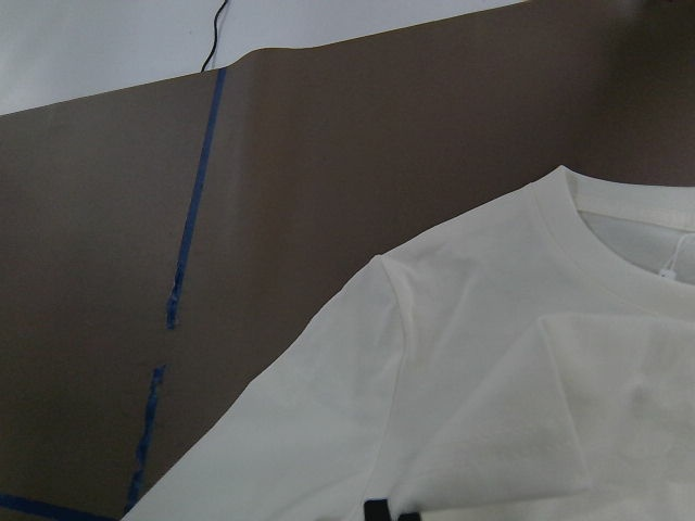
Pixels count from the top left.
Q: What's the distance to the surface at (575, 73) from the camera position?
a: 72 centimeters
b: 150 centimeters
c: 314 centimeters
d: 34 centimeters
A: d
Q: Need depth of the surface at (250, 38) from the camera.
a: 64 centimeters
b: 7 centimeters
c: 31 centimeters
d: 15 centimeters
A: a
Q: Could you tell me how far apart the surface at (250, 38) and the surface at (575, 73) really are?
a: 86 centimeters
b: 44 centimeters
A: b
